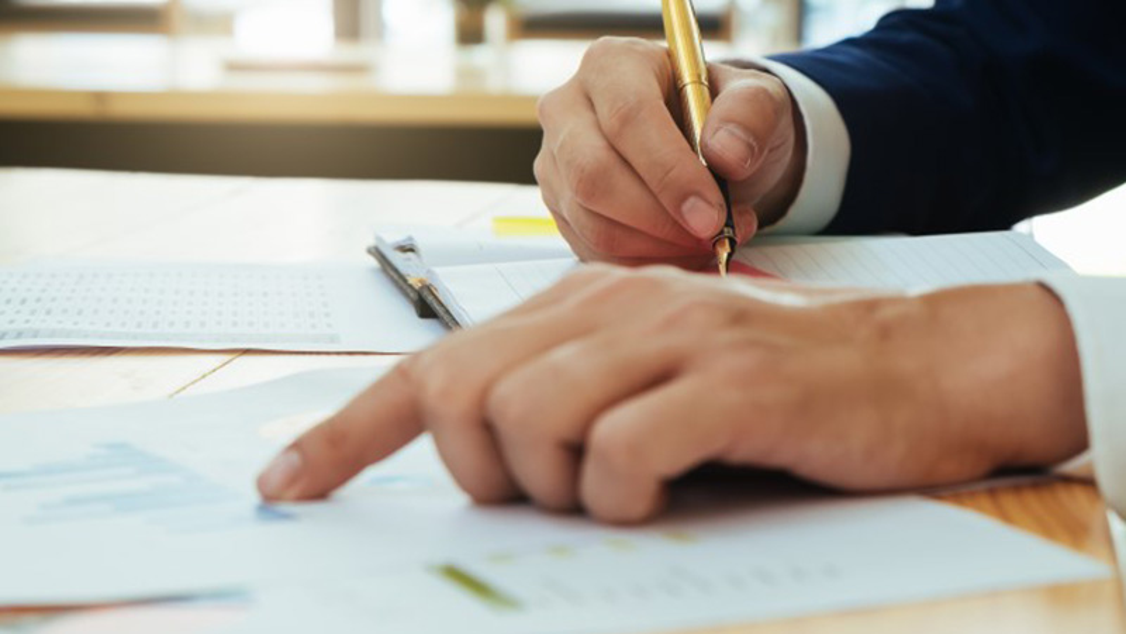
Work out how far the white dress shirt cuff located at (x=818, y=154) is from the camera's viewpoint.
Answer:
Approximately 1005 mm
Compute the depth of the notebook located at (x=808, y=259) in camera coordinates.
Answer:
Approximately 906 mm
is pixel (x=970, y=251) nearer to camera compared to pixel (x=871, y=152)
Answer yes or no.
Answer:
Yes
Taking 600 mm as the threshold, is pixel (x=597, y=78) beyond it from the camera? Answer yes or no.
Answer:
Yes
